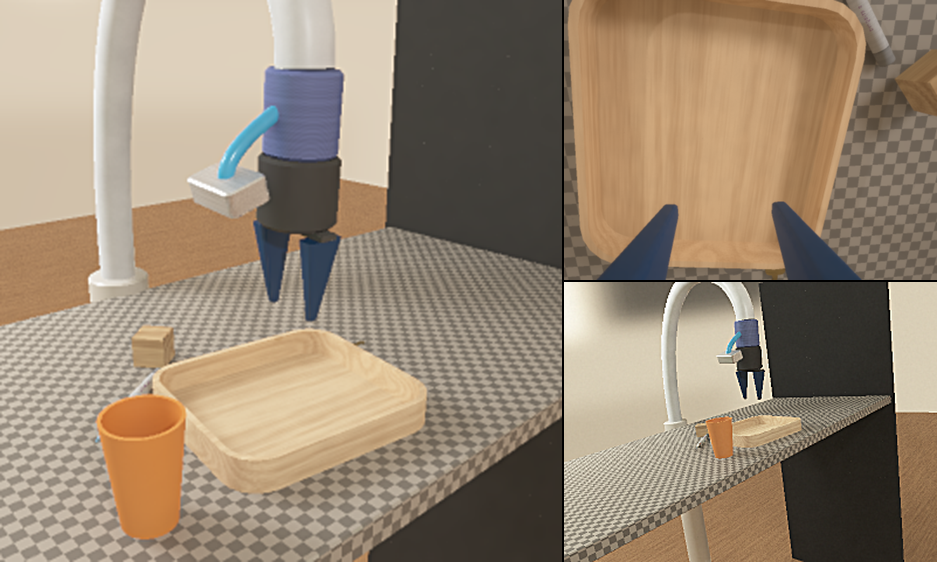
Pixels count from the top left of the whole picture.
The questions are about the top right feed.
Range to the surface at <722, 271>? 27.9 cm
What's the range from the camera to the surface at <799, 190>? 26.1 cm
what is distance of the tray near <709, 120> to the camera 22.5 cm
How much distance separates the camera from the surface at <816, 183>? 24.7 cm
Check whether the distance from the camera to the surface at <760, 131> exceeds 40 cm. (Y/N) N
